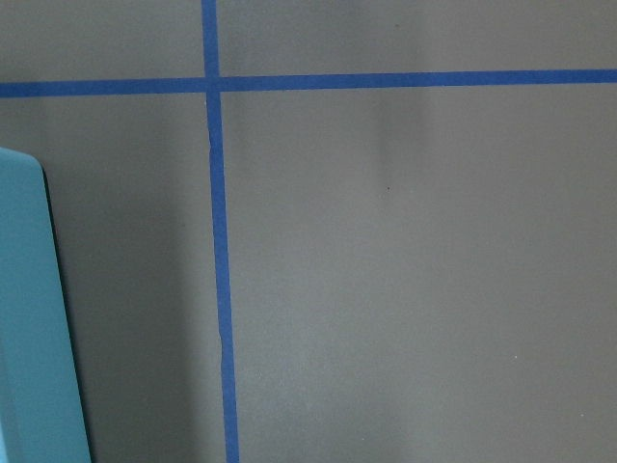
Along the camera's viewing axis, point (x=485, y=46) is 327 millimetres out.
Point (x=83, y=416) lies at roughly 343 millimetres from the camera.
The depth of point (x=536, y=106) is 334 millimetres.
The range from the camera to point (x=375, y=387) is 354 millimetres.
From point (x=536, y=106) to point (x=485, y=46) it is 59 millimetres.
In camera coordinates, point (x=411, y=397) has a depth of 357 millimetres.
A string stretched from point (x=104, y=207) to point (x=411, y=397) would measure 278 millimetres.
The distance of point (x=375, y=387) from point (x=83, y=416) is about 228 millimetres.
